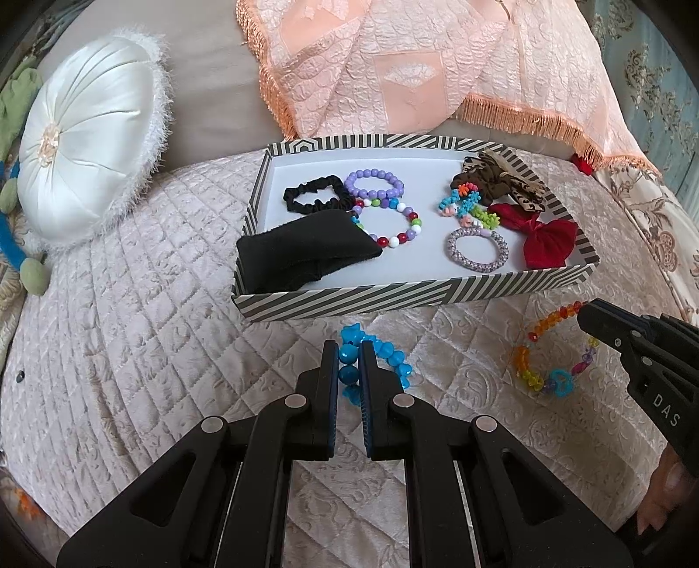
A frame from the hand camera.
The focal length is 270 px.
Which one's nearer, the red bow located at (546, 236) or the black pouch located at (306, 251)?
the black pouch
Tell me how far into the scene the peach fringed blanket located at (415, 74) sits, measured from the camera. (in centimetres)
29.3 centimetres
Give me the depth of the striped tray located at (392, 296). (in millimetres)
177 millimetres
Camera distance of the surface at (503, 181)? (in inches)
10.1 inches
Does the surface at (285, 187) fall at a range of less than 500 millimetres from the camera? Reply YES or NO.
YES
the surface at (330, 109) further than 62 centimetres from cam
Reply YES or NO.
NO
